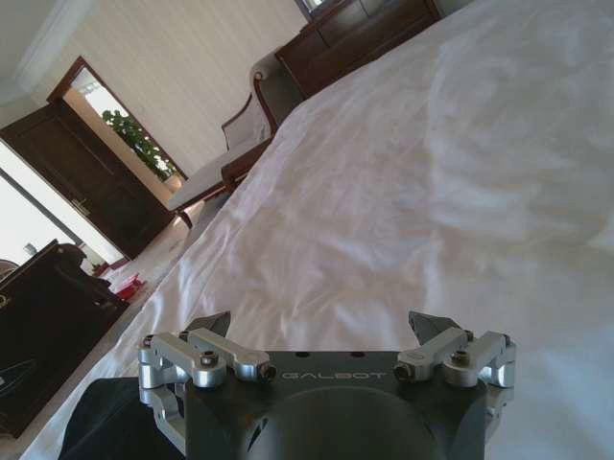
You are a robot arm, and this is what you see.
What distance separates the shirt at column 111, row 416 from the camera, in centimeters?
43.4cm
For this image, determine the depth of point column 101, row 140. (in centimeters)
483.0cm
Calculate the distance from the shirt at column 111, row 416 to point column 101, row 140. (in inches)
204.8in
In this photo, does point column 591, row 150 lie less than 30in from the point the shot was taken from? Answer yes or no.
yes
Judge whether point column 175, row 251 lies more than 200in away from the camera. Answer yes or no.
no
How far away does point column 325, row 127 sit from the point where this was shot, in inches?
39.3in
